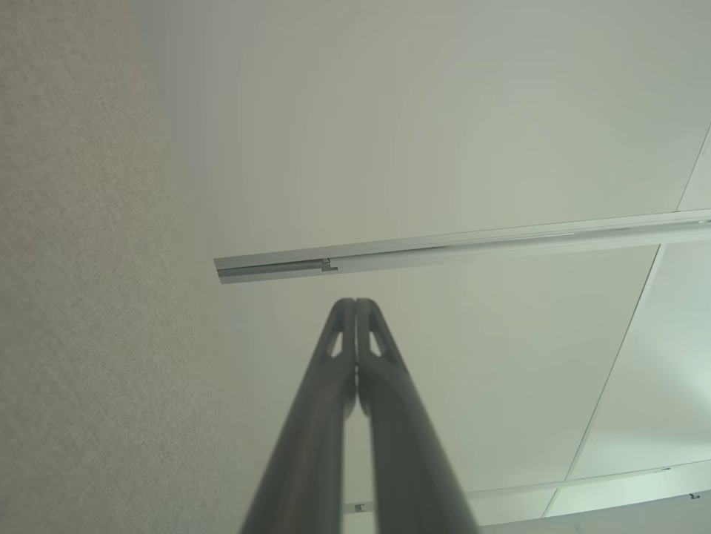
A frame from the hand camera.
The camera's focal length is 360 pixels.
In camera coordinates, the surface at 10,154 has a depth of 16cm.
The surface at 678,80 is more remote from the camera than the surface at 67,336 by 46cm.
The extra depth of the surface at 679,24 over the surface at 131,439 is 37cm.
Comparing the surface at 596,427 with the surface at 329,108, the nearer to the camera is the surface at 329,108.
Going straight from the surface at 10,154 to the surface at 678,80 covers 94cm.
